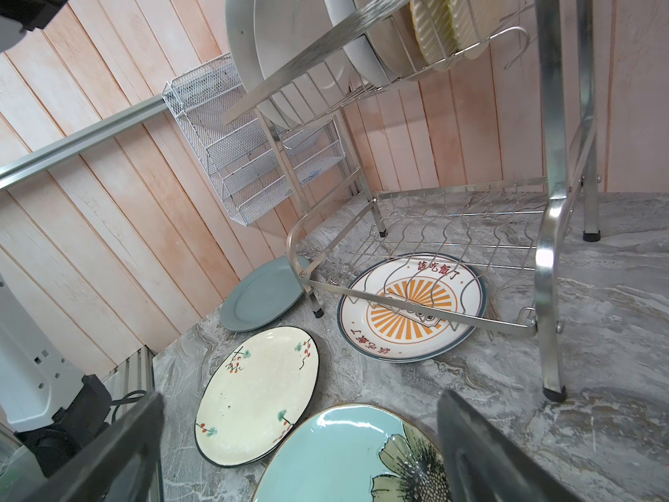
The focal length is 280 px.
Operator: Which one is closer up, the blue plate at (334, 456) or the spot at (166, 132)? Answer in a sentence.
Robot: Comparing the blue plate at (334, 456) with the spot at (166, 132), the nearer to the camera is the blue plate at (334, 456).
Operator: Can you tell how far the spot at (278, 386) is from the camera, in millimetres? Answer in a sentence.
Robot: In camera coordinates, the spot at (278, 386) has a depth of 397 millimetres.
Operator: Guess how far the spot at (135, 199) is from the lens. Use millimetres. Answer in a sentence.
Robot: Measured from the camera, the spot at (135, 199) is 595 millimetres away.
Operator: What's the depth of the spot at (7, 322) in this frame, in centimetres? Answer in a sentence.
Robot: The estimated depth of the spot at (7, 322) from the camera is 24.9 centimetres.
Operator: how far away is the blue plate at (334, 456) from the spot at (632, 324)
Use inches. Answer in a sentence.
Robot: The distance separating the spot at (632, 324) and the blue plate at (334, 456) is roughly 12.5 inches.
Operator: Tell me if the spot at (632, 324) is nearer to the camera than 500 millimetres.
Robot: yes
